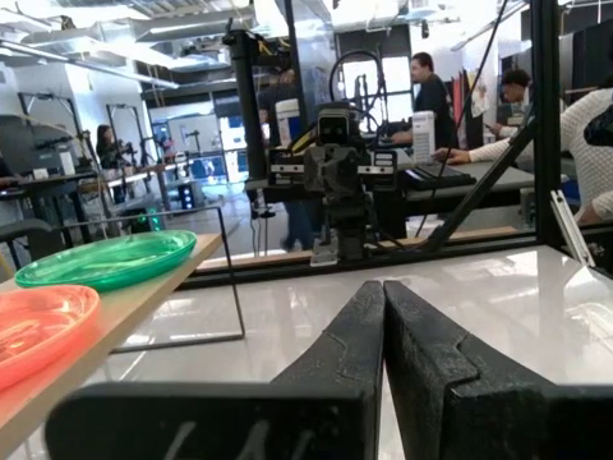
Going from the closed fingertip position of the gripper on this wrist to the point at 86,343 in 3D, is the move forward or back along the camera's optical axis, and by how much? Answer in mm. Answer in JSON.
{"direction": "forward", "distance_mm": 155}

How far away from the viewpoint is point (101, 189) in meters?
3.74

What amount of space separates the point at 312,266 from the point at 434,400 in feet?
2.27

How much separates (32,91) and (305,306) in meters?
4.93

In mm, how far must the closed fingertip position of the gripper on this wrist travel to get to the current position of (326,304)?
516

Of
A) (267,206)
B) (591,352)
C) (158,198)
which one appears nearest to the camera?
(591,352)

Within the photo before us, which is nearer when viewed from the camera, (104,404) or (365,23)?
(104,404)

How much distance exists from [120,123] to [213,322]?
4676 mm

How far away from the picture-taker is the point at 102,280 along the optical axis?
13.93 inches

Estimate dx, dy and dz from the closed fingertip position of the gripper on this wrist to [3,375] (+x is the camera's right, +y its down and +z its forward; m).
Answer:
(-0.173, 0.054, 0.114)

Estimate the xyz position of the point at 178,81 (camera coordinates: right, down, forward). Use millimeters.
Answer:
(-1423, -1665, 4772)

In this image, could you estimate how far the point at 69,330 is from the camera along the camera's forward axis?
0.25 m

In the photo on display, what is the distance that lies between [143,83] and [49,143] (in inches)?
53.70

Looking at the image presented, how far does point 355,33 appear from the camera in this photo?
4721 mm

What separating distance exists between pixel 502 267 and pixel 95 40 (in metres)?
5.00

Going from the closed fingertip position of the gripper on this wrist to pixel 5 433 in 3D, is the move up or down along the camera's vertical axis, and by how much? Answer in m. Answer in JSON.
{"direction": "down", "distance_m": 0.073}

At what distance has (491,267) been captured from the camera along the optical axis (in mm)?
646

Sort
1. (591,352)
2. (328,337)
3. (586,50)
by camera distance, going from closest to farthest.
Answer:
(328,337), (591,352), (586,50)

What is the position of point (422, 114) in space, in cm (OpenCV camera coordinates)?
(82.8, -82.4, 288.8)

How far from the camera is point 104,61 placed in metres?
4.60

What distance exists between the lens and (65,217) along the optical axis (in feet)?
12.17

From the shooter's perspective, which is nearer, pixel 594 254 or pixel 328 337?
pixel 328 337

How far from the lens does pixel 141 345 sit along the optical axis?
1.891 ft

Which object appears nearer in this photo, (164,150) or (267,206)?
(267,206)

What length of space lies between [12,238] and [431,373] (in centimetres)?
306.8

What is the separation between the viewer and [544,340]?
43.0cm

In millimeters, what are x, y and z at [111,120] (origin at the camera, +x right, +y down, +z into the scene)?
(-2085, -1177, 4650)
